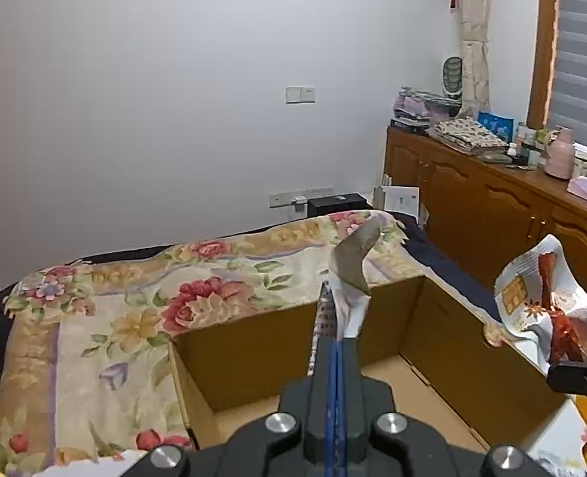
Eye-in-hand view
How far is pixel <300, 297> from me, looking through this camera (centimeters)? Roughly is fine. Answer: 102 centimetres or so.
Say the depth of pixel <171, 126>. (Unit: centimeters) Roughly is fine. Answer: 175 centimetres from the camera.
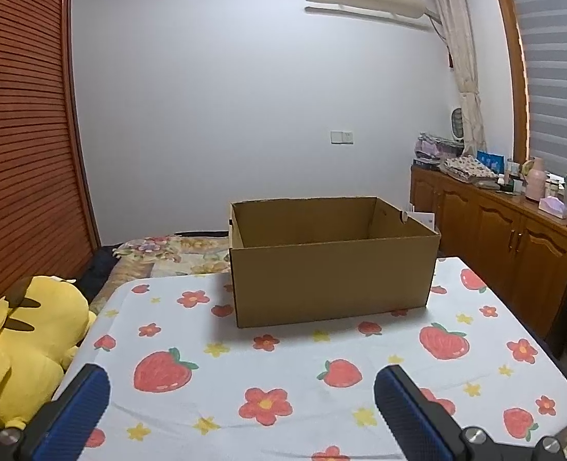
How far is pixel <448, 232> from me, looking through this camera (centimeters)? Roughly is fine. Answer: 196 centimetres or so.
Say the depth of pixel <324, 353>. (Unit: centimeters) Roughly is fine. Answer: 38 centimetres from the camera.
